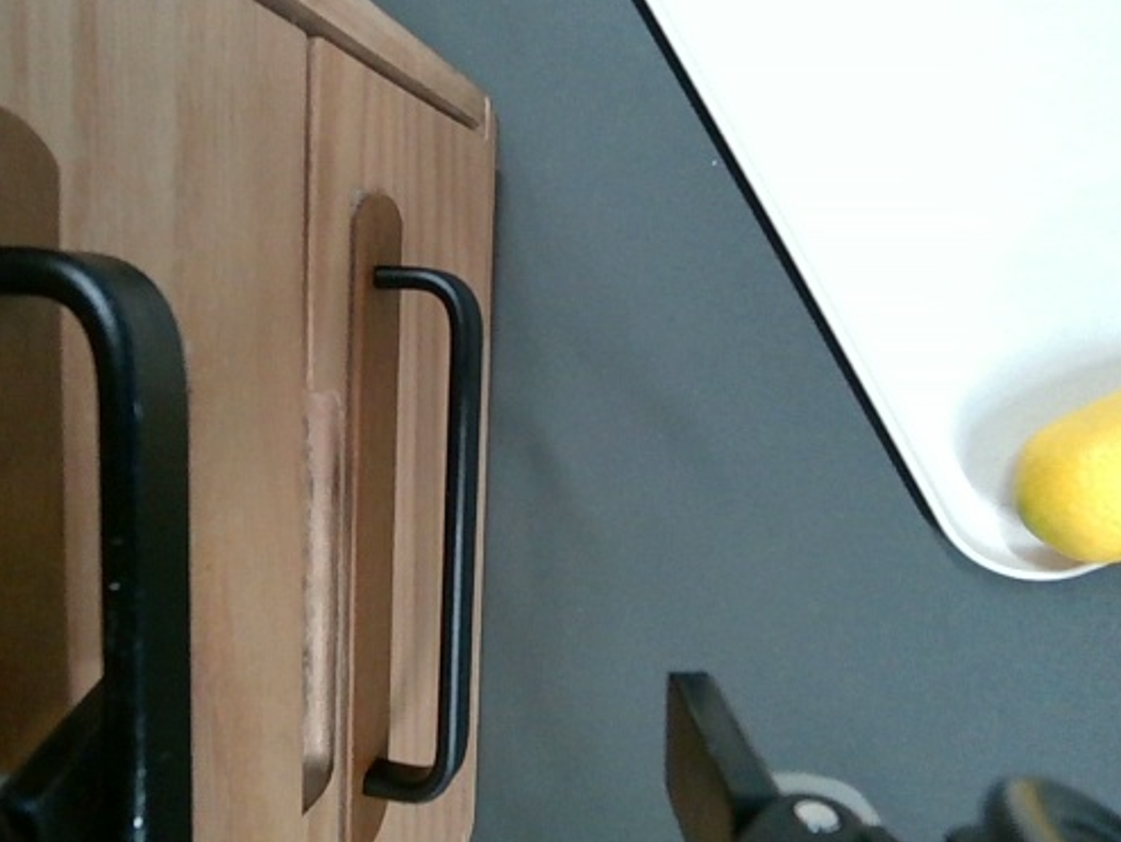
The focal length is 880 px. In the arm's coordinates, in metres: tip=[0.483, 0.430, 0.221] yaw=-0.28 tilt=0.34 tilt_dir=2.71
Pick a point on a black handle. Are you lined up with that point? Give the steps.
Black handle: pixel (407, 784)
Where the gripper would land: (616, 465)
Offset right in the picture ≈ -0.046 m
Offset up in the picture ≈ -0.083 m
Picture right, in the arm's axes = (cos(yaw), sin(yaw)) = (cos(-0.28), sin(-0.28)) = (0.961, -0.276)
Picture up, in the arm's axes = (-sin(yaw), cos(yaw)) = (0.276, 0.961)
Move = offset right × picture right + offset up × picture up = -0.046 × (0.961, -0.276) + (-0.083) × (0.276, 0.961) = (-0.067, -0.067) m
Target = tip + move = (0.483, 0.430) + (-0.067, -0.067) = (0.416, 0.363) m
Distance to move = √((-0.067)² + (-0.067)²) = 0.095 m
Lined up (within 0.02 m)? 0.095 ≥ 0.02, so no
